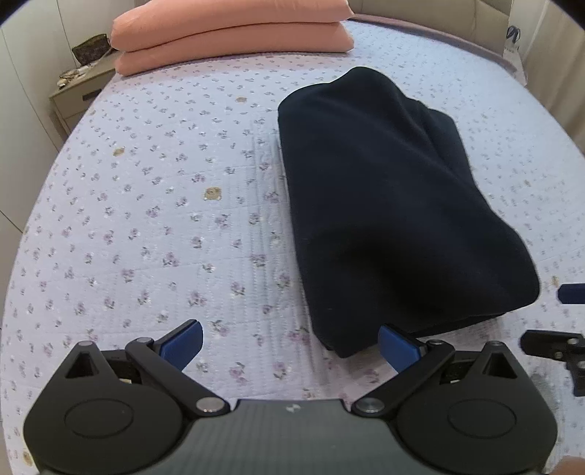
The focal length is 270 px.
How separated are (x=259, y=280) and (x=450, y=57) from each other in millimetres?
1009

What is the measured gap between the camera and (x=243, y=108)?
37.5 cm

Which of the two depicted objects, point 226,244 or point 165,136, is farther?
point 165,136

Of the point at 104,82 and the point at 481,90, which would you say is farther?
the point at 104,82

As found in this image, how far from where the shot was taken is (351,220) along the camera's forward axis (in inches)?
7.57

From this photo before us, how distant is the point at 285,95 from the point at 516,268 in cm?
41.2

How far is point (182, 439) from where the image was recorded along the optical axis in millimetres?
47

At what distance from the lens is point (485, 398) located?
5.2 cm

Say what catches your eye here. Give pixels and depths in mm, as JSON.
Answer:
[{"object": "dark garment", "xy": [395, 204], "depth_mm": 193}, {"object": "bed", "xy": [146, 219], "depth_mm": 265}]

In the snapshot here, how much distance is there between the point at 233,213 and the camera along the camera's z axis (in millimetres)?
273

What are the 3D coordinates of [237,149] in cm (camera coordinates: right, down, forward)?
(-6.6, -13.5, 32.2)

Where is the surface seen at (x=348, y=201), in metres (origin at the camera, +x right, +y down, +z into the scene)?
(0.044, -0.042, 0.201)

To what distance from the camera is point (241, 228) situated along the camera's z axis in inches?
10.43

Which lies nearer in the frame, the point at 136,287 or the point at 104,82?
the point at 136,287

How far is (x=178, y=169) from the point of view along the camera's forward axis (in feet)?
0.998

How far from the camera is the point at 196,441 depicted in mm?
46

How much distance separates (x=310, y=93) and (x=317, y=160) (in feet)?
0.397

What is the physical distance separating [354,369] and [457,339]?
0.356ft
